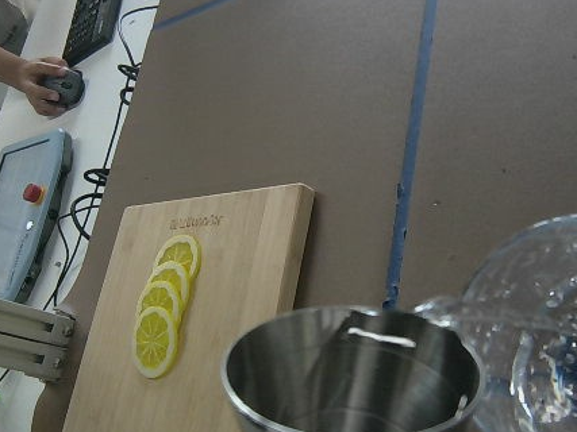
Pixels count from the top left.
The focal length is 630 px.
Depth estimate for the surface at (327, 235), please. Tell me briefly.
In camera coordinates, the surface at (327, 235) has a depth of 47.3 centimetres.
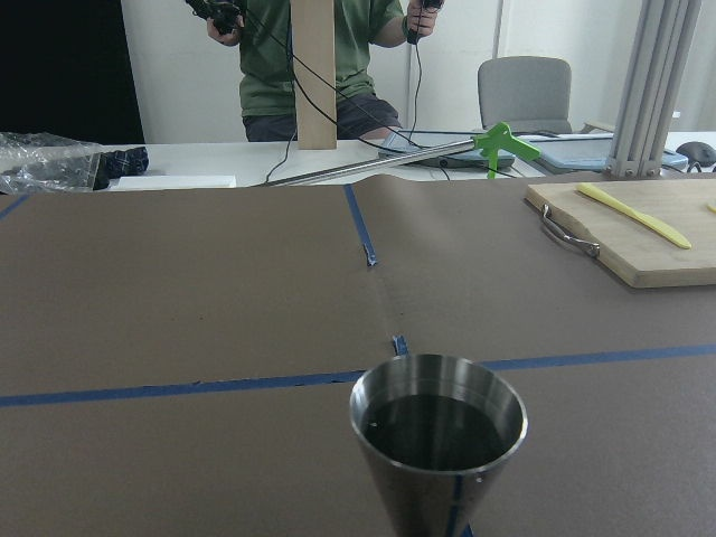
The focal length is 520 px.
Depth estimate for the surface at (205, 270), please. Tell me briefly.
In camera coordinates, the surface at (205, 270) has a depth of 47.3 centimetres.
